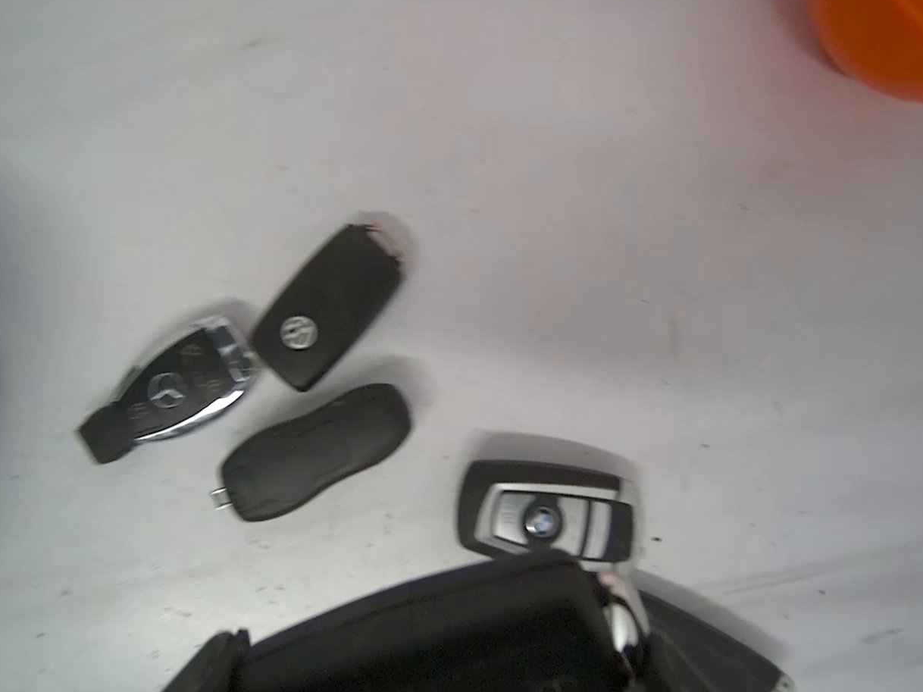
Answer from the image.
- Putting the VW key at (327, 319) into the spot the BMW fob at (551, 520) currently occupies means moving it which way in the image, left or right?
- Right.
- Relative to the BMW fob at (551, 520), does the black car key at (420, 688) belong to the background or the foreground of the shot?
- The foreground.
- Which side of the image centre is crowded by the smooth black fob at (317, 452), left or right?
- Left.
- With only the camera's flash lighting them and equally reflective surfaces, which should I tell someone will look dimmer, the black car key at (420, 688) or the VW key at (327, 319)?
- The VW key.
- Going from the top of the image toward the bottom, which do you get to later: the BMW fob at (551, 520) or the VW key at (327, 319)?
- The BMW fob.
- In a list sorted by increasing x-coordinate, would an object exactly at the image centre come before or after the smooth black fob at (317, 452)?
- After.
